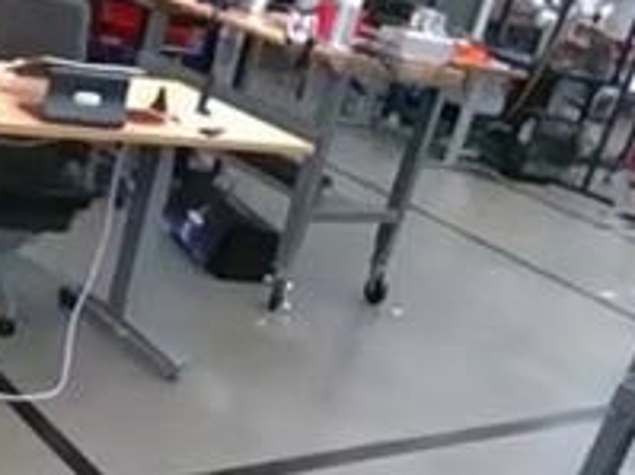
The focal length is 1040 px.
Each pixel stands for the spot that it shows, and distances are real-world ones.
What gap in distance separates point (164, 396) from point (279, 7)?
2062 millimetres

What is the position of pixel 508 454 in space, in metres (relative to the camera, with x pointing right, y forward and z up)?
(0.601, 3.363, -0.699)

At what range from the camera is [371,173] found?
5.798 m

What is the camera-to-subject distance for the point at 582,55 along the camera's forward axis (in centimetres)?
633.2

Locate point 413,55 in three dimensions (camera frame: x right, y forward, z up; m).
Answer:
(0.323, 3.921, 0.641)

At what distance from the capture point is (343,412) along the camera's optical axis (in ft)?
10.801

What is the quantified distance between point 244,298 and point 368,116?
300.7 cm

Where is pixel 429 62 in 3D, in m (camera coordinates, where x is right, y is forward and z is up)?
(0.380, 3.925, 0.618)

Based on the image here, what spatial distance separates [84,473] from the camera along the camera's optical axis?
2.509 m

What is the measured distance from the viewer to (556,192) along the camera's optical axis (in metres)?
7.017

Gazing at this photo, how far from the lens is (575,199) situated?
6966 millimetres

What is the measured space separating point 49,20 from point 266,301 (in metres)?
1.402

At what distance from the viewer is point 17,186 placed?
3.029 m

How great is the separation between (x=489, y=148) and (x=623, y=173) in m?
0.818

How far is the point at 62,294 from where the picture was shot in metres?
3.503

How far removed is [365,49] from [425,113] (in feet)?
1.176

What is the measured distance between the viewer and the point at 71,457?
255.9 centimetres

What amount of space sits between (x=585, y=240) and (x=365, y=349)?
9.170ft
